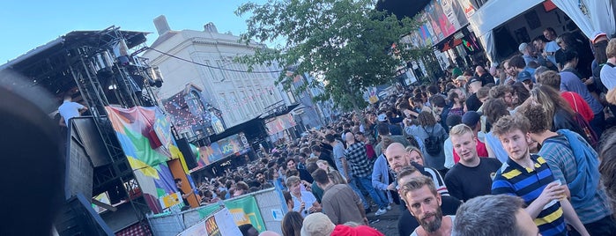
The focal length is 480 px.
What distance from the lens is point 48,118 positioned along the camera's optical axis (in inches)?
538

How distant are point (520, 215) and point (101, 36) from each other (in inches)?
583

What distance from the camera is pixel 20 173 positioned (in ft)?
28.2

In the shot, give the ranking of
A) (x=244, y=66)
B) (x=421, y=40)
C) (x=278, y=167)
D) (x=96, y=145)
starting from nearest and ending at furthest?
(x=278, y=167) → (x=96, y=145) → (x=421, y=40) → (x=244, y=66)

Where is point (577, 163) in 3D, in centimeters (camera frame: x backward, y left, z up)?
(-320, -182, -31)

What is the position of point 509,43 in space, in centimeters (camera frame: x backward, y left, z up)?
(-1605, -681, 251)

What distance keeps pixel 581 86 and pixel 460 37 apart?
14.0 metres

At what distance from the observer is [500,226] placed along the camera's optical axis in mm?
2066

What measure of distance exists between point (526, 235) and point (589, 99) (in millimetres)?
4251

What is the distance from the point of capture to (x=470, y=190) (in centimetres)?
392

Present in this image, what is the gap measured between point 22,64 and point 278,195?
985cm

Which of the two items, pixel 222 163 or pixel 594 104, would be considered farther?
pixel 222 163

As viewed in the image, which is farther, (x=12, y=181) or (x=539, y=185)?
(x=12, y=181)

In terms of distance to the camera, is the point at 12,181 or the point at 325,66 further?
the point at 325,66

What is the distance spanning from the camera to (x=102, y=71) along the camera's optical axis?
49.3 ft

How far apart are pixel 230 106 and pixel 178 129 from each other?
12.6 metres

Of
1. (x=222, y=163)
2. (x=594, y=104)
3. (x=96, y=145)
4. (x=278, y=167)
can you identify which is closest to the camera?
(x=594, y=104)

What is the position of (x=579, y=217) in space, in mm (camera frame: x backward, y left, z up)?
(-3287, -1875, -691)

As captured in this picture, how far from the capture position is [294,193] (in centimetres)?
675

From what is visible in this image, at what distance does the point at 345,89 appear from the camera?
585 inches

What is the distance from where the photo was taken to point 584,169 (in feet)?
10.4

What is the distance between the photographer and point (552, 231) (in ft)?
9.87

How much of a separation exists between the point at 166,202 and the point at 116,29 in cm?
576
